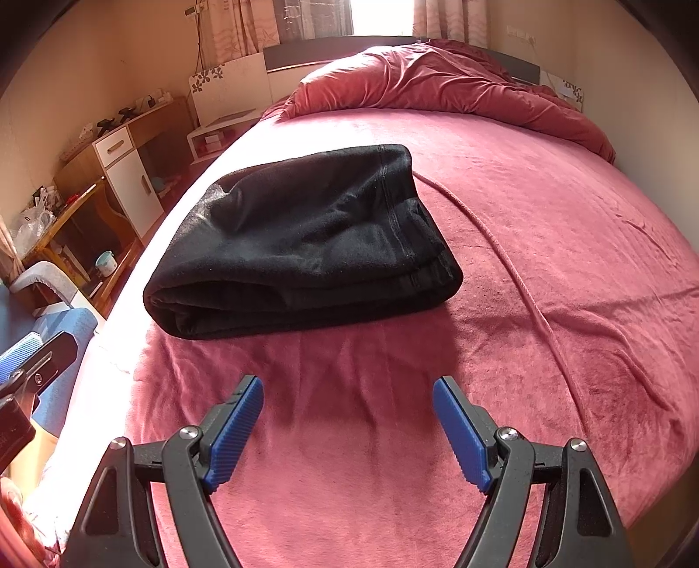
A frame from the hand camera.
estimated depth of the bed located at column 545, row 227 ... 12.4 inches
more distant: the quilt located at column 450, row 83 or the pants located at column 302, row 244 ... The quilt
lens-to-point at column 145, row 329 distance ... 10.6 inches
